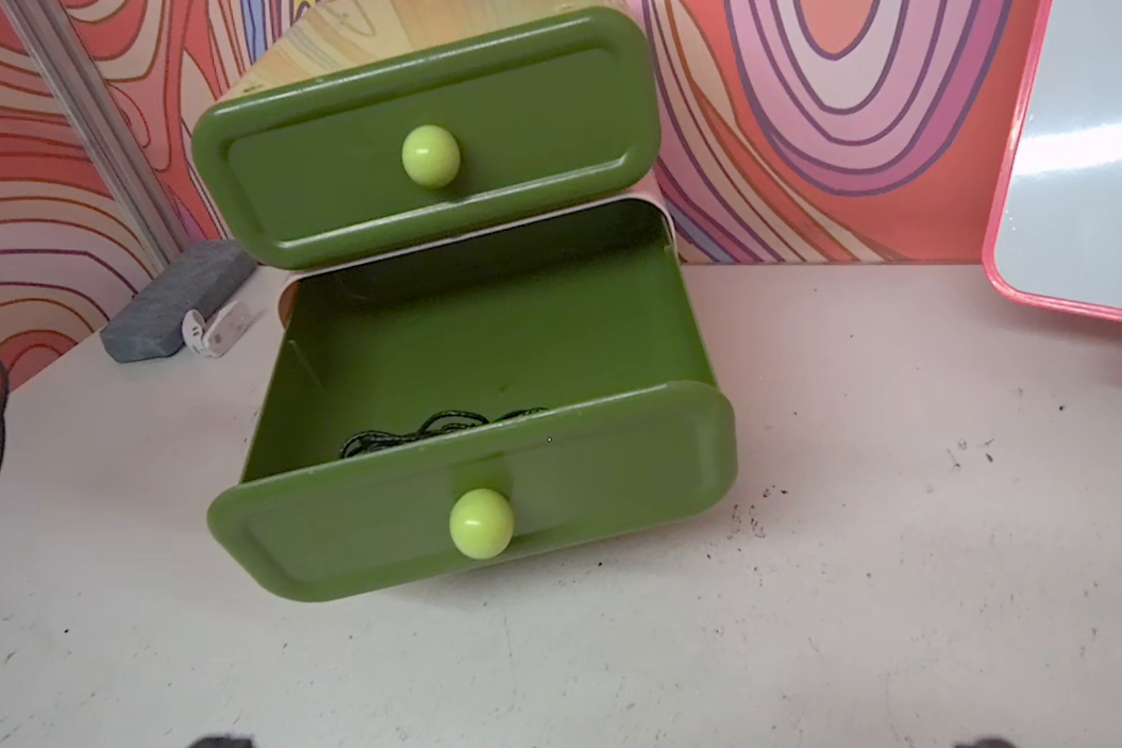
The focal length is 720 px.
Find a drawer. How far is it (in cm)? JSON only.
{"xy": [538, 94], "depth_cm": 31.5}
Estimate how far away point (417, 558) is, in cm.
29.6
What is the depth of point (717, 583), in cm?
34.6
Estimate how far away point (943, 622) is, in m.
0.307
